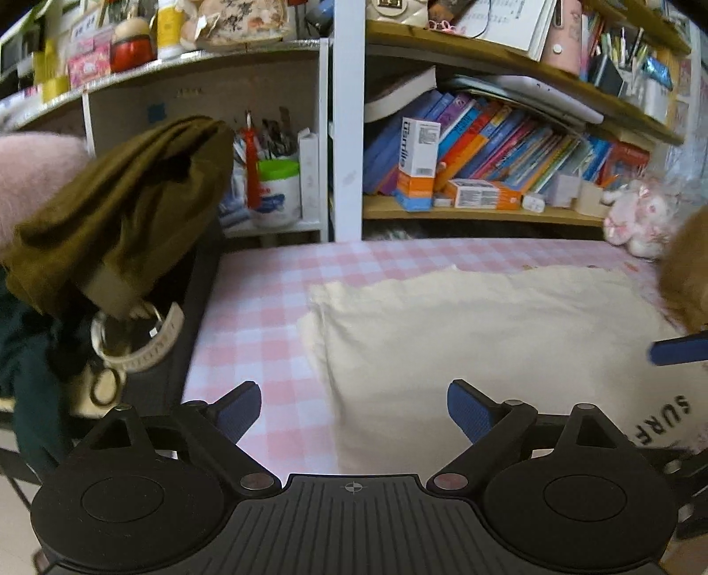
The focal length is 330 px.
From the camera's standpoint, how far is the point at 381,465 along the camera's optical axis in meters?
0.215

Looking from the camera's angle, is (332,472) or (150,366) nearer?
(332,472)

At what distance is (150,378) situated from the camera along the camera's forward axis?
0.245 m

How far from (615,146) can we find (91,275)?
0.989 metres

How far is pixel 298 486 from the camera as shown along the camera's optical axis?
0.058 metres

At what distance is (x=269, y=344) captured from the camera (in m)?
0.313

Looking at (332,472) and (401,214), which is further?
(401,214)

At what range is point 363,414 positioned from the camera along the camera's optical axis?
9.95 inches

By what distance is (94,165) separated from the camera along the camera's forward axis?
236 millimetres

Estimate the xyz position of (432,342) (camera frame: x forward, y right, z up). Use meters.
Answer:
(0.322, 0.077, -0.038)

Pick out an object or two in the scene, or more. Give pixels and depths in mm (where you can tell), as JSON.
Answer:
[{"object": "pink plush toy", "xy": [637, 219]}, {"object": "pale ring-shaped strap", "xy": [137, 345]}, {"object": "cream garment", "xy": [465, 336], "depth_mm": 327}, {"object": "counter", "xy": [266, 310], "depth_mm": 356}, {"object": "olive-brown cloth", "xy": [124, 208], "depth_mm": 231}]

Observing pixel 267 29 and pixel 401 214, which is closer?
pixel 267 29

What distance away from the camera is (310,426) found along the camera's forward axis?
242 millimetres

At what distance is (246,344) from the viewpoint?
0.312 meters

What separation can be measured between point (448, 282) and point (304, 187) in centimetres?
28.4

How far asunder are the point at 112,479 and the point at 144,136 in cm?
33.1

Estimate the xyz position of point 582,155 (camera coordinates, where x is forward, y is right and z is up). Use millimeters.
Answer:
(556, 509, 333)

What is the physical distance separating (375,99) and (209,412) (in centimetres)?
47.6
